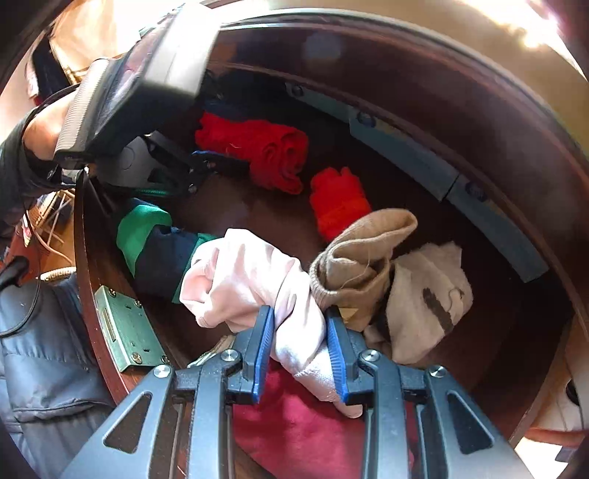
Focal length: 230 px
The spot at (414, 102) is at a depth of 2.6 inches.
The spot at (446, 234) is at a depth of 6.6 inches.
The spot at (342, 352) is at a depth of 3.2 inches.
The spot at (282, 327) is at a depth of 4.1 inches.
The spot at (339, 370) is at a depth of 3.1 inches.
